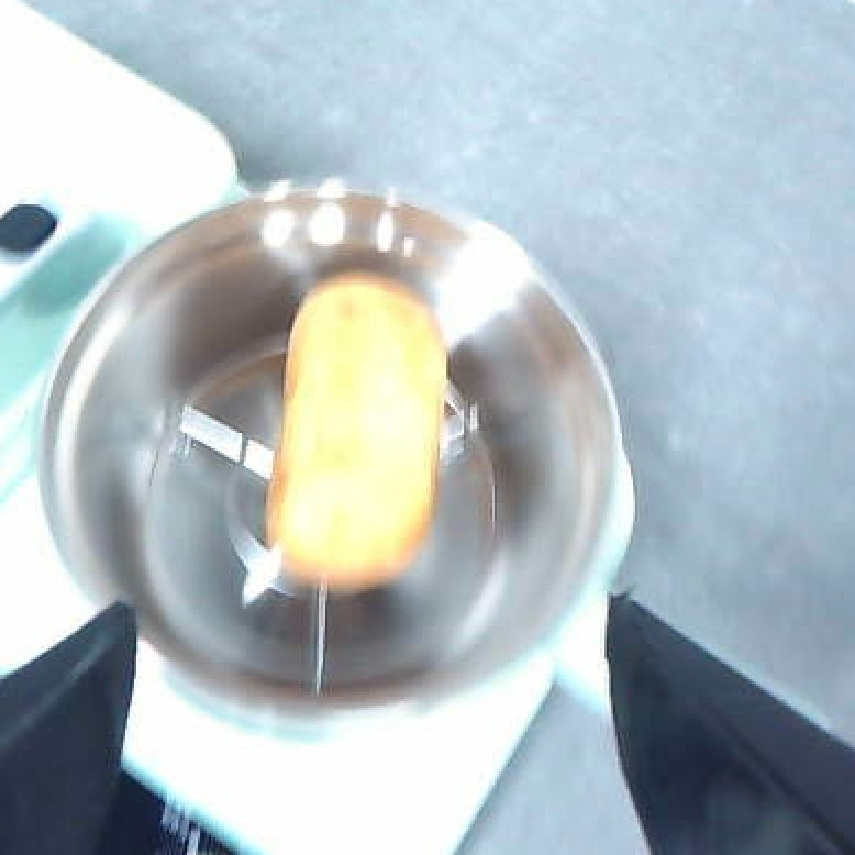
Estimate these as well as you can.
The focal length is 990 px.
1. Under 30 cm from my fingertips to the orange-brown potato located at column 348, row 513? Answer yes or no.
Yes.
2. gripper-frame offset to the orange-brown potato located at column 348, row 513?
0.6 cm to the left, 5.2 cm down, 12.9 cm forward.
